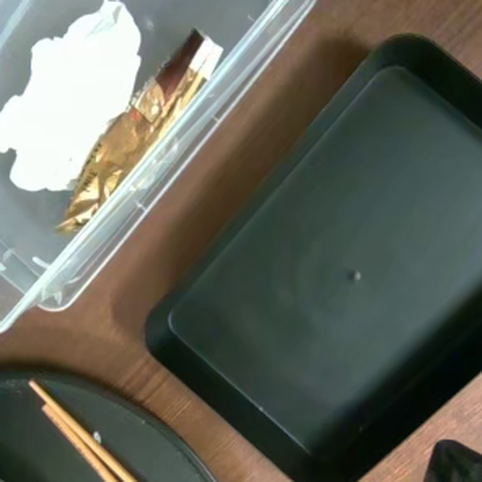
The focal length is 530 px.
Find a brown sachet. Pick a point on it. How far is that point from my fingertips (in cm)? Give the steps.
Where the fingertips would meet: pixel (170, 465), depth ~ 9.5 cm
Brown sachet: pixel (163, 100), depth ~ 36.3 cm
Ahead = object depth - fingertip depth = 36.3 - 9.5 = 26.8 cm
Right of the fingertips ~ -0.5 cm
Down from the fingertips ~ -15.3 cm
Distance = sqrt(ahead**2 + right**2 + down**2) = sqrt(26.8**2 + (-0.5)**2 + (-15.3)**2) = 30.9 cm
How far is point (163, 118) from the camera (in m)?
0.366
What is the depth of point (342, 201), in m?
0.378
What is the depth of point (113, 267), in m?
0.430
